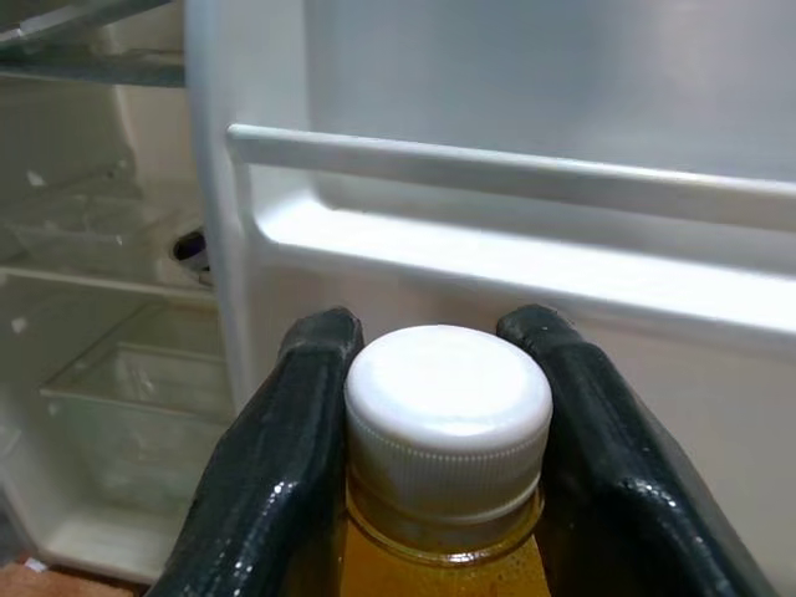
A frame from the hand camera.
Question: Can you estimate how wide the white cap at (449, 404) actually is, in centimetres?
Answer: 2.6 cm

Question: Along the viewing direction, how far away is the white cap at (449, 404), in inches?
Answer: 2.5 in

